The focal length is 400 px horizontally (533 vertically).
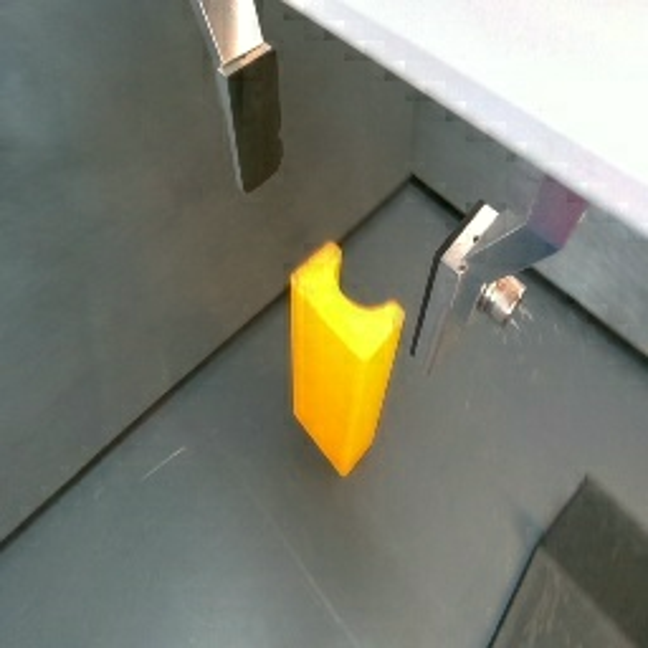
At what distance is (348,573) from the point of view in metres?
0.219

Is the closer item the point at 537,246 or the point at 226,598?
the point at 537,246

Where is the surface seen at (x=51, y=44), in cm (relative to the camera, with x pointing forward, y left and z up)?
(21.6, 14.6, 11.6)

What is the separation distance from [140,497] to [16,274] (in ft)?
0.379

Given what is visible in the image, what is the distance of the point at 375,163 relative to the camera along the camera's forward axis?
34.3 centimetres

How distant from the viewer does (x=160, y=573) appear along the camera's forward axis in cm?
21.6

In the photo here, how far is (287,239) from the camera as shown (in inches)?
11.80

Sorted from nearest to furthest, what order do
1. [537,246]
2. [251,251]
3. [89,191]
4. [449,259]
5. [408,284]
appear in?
[537,246]
[449,259]
[89,191]
[251,251]
[408,284]

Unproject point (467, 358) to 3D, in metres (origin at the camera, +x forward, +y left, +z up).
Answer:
(0.288, -0.110, -0.019)

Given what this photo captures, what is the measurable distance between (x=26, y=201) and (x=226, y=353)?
134mm

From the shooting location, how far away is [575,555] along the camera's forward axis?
0.213 meters

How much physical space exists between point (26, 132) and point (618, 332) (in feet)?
1.303

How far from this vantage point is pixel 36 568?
8.45 inches

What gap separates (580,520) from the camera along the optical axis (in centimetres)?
21.1

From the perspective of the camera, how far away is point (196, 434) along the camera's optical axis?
0.832 feet

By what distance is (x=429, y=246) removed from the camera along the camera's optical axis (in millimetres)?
338

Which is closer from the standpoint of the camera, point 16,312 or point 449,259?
point 449,259

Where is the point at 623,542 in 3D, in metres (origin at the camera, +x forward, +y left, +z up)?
(0.202, -0.159, -0.085)

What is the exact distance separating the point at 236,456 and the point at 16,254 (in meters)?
0.149

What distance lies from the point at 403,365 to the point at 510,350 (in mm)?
83

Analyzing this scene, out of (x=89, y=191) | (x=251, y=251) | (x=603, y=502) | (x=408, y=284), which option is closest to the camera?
(x=603, y=502)

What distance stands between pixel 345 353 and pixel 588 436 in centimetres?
19.8
